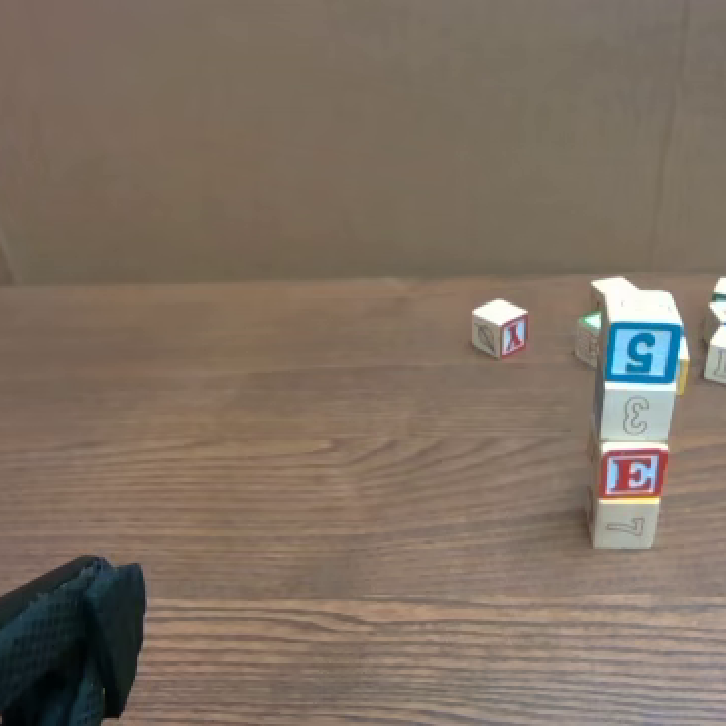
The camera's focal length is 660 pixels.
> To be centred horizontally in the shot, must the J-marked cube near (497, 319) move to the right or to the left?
left
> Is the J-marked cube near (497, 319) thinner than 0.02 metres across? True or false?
false
